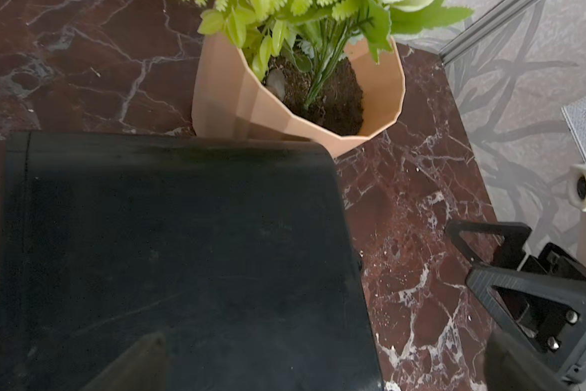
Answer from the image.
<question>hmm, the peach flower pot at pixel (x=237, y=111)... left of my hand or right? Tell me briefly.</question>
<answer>Left!</answer>
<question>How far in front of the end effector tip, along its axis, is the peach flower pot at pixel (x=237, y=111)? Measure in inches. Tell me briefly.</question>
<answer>8.3 inches.</answer>
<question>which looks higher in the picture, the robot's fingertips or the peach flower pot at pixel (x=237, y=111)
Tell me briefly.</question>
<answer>The peach flower pot at pixel (x=237, y=111) is higher in the picture.</answer>
